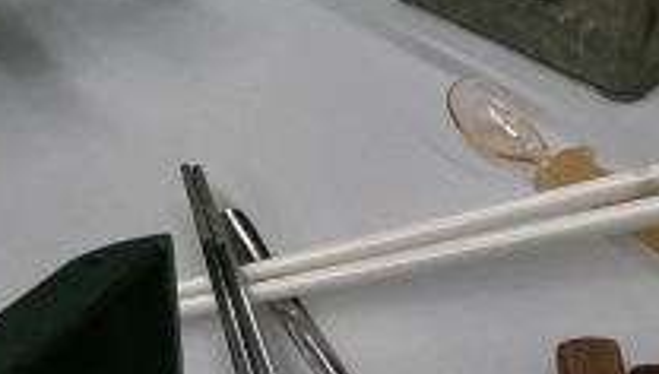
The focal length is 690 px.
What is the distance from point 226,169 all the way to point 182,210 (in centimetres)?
2.5

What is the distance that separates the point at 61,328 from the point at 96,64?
30.5cm

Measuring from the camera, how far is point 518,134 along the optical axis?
0.251 meters

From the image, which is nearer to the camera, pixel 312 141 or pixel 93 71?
pixel 312 141

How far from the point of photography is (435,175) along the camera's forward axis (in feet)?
0.797

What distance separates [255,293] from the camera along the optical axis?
0.685 ft

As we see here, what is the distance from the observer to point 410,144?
0.851ft

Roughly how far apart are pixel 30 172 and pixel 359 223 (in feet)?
0.471

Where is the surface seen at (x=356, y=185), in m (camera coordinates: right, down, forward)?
(0.010, 0.000, 0.247)

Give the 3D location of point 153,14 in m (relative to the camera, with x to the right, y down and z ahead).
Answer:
(-0.093, -0.093, 0.390)

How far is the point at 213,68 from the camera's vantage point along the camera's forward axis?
0.332 metres

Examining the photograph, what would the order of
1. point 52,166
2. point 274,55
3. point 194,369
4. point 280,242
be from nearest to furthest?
point 194,369 → point 280,242 → point 52,166 → point 274,55

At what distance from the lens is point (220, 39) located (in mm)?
353

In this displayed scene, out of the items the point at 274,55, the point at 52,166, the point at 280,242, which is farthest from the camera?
the point at 274,55

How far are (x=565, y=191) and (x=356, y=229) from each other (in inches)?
2.75

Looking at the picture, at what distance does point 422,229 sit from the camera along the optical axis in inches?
8.12

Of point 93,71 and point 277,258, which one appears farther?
point 93,71

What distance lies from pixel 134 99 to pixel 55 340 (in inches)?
10.41

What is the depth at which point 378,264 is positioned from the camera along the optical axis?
205 millimetres

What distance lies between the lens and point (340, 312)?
20.5 centimetres

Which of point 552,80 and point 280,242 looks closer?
point 280,242

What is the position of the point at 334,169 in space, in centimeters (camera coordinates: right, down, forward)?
(0.3, -0.6, 25.7)

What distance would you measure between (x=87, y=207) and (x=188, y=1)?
0.551 ft
